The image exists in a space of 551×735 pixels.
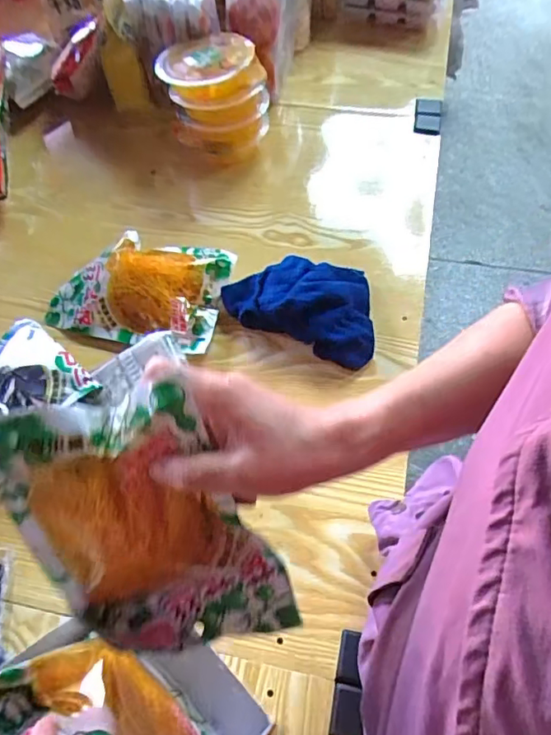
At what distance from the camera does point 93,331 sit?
26.11 inches

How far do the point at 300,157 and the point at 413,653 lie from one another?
2.894ft

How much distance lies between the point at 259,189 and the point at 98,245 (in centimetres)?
24.9

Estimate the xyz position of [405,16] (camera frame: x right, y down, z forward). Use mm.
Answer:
(233, -627, 975)

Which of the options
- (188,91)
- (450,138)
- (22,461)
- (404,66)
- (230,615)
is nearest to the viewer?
(22,461)

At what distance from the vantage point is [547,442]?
16.1 centimetres

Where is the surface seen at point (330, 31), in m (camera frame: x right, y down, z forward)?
(0.104, -0.630, 1.024)

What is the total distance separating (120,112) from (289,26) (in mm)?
311

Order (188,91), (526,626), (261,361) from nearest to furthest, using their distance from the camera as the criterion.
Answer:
1. (526,626)
2. (261,361)
3. (188,91)

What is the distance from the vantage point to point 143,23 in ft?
2.786

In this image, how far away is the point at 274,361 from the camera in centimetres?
63.7

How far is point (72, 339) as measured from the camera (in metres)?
0.668

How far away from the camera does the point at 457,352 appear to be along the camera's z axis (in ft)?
1.223

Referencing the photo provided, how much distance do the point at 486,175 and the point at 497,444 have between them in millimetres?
2079

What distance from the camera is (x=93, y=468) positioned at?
0.310 meters

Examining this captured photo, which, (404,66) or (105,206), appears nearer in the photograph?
(105,206)

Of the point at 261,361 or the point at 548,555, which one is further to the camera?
the point at 261,361

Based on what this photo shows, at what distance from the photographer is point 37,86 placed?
928 mm

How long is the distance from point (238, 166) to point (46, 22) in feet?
2.016

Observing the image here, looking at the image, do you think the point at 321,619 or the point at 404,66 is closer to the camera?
the point at 321,619

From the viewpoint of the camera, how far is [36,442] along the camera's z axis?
306 mm

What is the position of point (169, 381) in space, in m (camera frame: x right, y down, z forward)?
(-0.059, 0.008, 0.296)

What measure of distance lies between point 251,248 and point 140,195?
0.208m
